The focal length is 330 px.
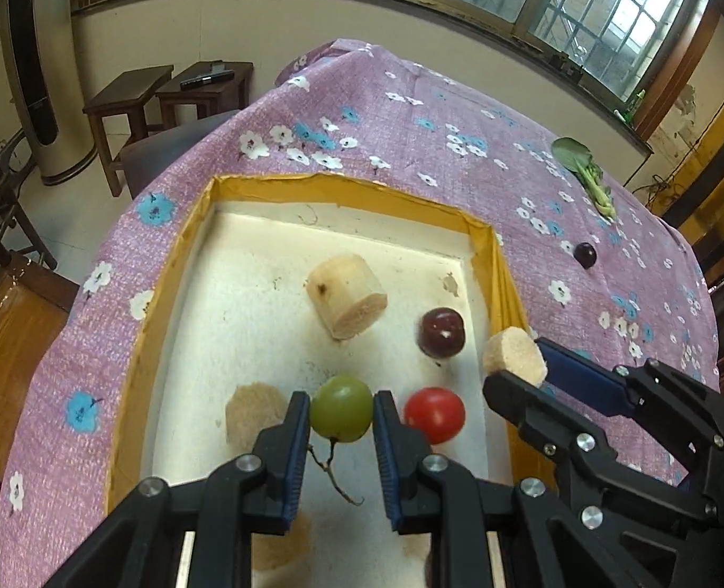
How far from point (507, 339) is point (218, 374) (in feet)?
0.436

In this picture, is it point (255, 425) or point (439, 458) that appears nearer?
point (439, 458)

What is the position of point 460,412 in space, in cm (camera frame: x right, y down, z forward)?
(5.0, 5.8, 14.9)

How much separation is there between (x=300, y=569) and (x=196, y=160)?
0.799 ft

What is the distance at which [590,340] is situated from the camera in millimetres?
241

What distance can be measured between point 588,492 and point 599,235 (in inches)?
16.19

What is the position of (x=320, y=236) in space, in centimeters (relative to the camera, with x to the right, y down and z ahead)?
(-2.6, -3.8, 20.7)

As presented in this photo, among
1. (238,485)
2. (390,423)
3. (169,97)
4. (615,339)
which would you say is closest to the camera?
(238,485)

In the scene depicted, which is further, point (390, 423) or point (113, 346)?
point (113, 346)

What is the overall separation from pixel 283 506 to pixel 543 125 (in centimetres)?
143.5

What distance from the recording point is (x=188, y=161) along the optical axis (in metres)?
0.179

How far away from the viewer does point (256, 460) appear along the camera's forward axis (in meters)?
0.073

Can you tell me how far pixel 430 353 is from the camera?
0.597 feet

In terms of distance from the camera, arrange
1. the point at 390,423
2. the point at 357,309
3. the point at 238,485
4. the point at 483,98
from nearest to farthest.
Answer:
the point at 238,485 < the point at 390,423 < the point at 357,309 < the point at 483,98

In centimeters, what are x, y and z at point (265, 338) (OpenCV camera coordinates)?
(-5.0, 2.3, 16.2)

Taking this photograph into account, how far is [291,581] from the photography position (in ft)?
0.339

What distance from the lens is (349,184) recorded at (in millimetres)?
181

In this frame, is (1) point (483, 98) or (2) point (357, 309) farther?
(1) point (483, 98)

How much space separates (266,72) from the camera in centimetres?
105.1

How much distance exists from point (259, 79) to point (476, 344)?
1363 millimetres

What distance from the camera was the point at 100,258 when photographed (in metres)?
0.142

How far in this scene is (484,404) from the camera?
0.180 meters

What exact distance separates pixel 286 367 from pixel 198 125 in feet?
2.631
